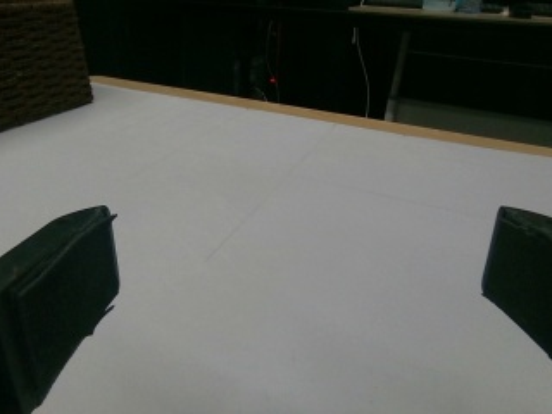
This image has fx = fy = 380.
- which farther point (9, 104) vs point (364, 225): point (9, 104)
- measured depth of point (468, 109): 152.3 cm
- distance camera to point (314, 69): 172.0 cm
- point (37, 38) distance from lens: 41.1 cm
